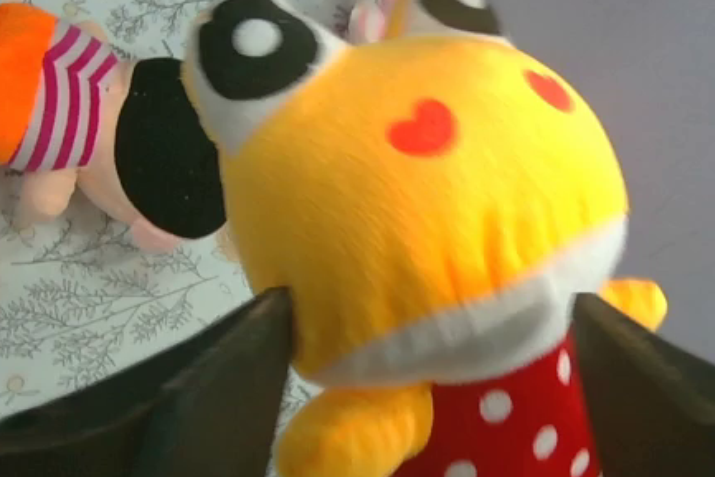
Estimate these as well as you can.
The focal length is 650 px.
Does the pink-striped shirt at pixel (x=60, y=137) lie on the left-hand or right-hand side of the gripper? Use a full sentence.
=> The side of the gripper that the pink-striped shirt is on is the left.
From fingertips to the yellow doll, what's the distance? Use a full sentence.
=> The Euclidean distance from the gripper fingertips to the yellow doll is 1.4 inches.
How far does the arm still need to advance before the fingertips are even with the pink-striped shirt? Use a full sentence.
=> The pink-striped shirt lies ahead of the gripper tips, along the gripper axis, by 6.6 inches.
